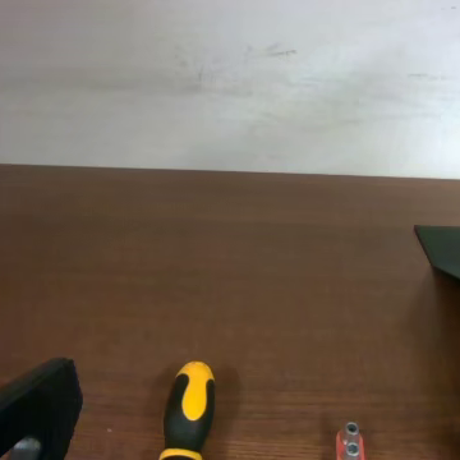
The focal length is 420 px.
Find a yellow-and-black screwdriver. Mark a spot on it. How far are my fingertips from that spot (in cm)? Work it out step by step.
Where the fingertips would meet: pixel (274, 377), depth ~ 9.5 cm
Yellow-and-black screwdriver: pixel (191, 404), depth ~ 24.8 cm
Ahead = object depth - fingertip depth = 24.8 - 9.5 = 15.3 cm
Right of the fingertips ~ -5.2 cm
Down from the fingertips ~ 7.0 cm
Straight-line distance = sqrt(ahead**2 + right**2 + down**2) = sqrt(15.3**2 + (-5.2)**2 + 7.0**2) = 17.6 cm
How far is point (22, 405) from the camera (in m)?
0.074
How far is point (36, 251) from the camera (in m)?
0.440
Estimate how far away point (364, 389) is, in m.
0.297
